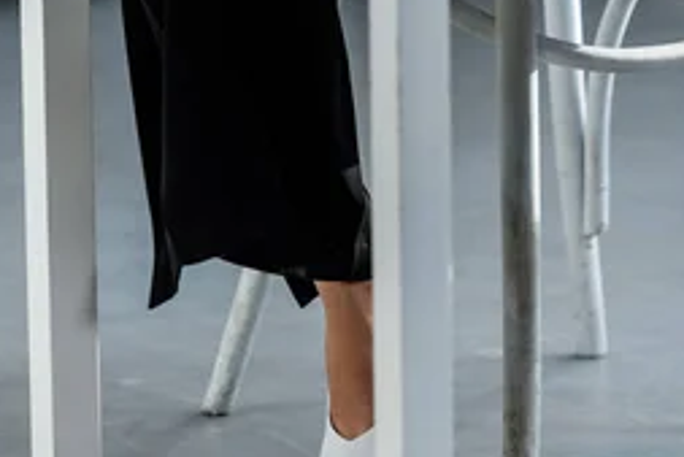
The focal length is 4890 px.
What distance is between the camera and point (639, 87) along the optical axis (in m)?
5.74

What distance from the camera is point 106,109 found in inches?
224

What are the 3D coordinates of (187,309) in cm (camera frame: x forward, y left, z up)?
(449, 14, -7)

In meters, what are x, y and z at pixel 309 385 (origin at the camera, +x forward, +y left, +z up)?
(4.13, 0.03, -0.13)

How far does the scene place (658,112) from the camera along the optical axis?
18.4 feet

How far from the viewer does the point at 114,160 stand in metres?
5.32

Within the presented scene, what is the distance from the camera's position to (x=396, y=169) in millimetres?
2938

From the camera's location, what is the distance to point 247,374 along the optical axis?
13.7ft

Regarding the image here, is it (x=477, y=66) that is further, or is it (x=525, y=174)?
(x=477, y=66)

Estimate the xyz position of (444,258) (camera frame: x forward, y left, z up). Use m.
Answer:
(2.98, -0.06, -0.02)

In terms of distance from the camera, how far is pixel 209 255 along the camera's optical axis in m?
3.43

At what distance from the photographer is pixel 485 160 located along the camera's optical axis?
17.4 ft

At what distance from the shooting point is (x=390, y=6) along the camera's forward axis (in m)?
2.90

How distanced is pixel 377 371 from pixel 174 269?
49 centimetres

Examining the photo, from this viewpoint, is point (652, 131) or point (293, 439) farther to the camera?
point (652, 131)

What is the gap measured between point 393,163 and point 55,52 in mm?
524

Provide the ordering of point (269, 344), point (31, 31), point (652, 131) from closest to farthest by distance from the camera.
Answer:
point (31, 31)
point (269, 344)
point (652, 131)

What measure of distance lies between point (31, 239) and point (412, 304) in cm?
58

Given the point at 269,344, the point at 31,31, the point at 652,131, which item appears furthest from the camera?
the point at 652,131

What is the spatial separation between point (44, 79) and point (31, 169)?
0.27 feet

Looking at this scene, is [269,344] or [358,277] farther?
[269,344]

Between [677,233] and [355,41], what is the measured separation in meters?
1.27

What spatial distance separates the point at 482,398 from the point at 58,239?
73cm
